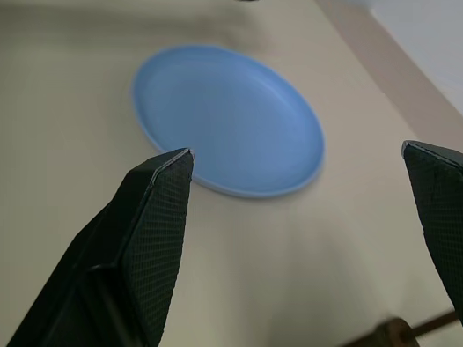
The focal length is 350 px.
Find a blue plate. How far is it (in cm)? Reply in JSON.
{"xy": [208, 99], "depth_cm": 35.0}
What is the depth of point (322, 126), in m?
0.423
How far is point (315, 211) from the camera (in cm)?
32.1
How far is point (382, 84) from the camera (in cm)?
58.4
